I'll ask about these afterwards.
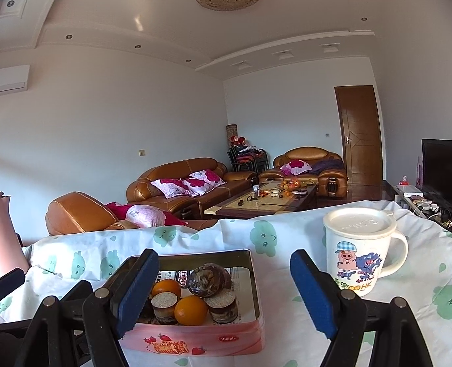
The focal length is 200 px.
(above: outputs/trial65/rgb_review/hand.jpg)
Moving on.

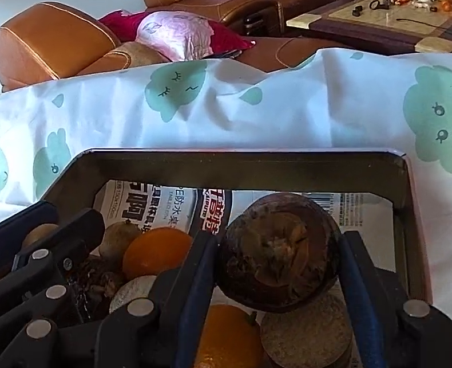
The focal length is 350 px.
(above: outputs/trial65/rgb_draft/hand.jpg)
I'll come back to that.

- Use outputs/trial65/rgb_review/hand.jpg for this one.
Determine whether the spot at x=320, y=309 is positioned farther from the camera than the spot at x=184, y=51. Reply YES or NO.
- NO.
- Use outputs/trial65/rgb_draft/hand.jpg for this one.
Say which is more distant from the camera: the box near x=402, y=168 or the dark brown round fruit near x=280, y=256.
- The box.
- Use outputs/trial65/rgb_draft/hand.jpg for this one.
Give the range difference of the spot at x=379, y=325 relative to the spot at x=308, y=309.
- Approximately -0.05 m.
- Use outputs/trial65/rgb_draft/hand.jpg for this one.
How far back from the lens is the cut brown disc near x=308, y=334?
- Approximately 0.12 m.
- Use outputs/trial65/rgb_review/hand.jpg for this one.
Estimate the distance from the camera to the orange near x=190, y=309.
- Approximately 0.19 m.
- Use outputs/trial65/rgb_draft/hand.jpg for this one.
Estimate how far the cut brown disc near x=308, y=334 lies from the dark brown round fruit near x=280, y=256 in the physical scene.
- Approximately 0.04 m.
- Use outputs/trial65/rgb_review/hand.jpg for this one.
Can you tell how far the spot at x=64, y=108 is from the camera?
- Approximately 1.80 m.
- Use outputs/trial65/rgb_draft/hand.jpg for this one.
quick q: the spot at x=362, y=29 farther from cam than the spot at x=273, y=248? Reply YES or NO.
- YES.
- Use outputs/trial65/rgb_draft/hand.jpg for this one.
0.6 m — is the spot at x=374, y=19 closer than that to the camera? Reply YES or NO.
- NO.
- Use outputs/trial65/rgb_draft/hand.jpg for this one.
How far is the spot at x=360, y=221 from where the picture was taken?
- Approximately 0.18 m.
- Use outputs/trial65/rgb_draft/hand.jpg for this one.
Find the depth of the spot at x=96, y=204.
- Approximately 0.24 m.
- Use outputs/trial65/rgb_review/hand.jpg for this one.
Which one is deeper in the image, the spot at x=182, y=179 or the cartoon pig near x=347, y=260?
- The spot at x=182, y=179.
